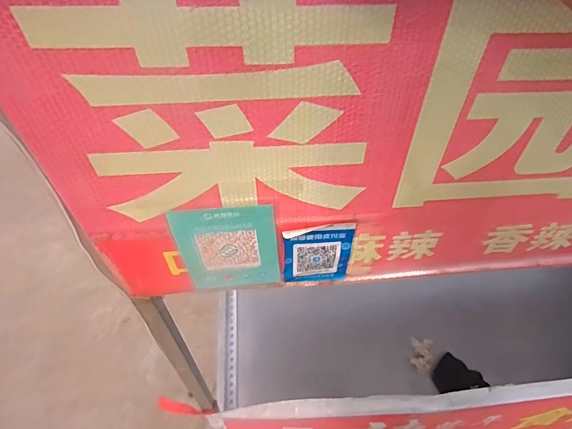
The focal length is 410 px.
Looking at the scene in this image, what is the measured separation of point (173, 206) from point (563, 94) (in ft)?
1.137

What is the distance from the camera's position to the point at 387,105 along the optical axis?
32.7 centimetres

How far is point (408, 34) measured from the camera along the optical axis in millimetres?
285

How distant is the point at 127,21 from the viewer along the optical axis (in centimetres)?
27.1

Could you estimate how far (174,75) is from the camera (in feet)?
0.976

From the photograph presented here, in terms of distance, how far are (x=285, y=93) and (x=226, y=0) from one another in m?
0.072

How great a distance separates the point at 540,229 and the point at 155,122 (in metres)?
0.434

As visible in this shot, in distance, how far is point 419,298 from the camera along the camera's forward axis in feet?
4.465

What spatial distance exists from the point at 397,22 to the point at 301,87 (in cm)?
7.8

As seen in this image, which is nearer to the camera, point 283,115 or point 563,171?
point 283,115

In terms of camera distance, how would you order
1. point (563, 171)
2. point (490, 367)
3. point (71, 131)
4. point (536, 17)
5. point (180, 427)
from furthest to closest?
point (180, 427) > point (490, 367) > point (563, 171) > point (71, 131) > point (536, 17)

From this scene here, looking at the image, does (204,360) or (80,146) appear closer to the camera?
(80,146)

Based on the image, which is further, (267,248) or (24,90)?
(267,248)

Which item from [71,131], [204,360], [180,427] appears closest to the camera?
[71,131]

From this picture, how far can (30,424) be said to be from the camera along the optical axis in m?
1.750

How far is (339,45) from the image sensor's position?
288mm

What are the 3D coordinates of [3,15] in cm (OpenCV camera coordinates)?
(-16.4, -11.5, 26.7)

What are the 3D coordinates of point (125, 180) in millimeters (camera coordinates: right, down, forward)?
(-136, -28, 370)

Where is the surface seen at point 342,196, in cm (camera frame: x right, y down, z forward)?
(5.6, -1.7, 40.0)

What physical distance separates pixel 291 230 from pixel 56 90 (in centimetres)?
23.0

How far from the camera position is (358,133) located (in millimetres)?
346

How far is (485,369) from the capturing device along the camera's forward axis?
123.8 centimetres

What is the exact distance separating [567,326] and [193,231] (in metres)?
1.333
